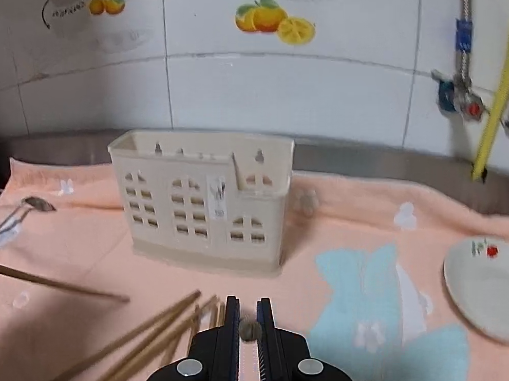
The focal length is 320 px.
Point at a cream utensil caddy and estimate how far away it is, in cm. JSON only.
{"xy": [204, 207], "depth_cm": 32.0}
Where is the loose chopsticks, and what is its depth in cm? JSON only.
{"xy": [163, 336], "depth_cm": 29.2}
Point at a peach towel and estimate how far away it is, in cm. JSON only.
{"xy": [446, 219], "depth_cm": 37.8}
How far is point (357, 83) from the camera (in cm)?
35.4
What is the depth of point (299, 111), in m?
0.395
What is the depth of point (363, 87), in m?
0.355
